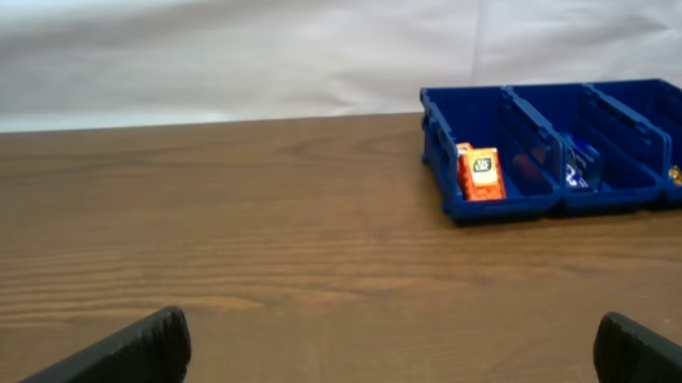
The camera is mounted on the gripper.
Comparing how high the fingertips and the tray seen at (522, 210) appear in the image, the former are lower.
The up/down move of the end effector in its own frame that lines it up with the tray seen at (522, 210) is 4.8 inches down.
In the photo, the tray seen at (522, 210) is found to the right of the gripper.
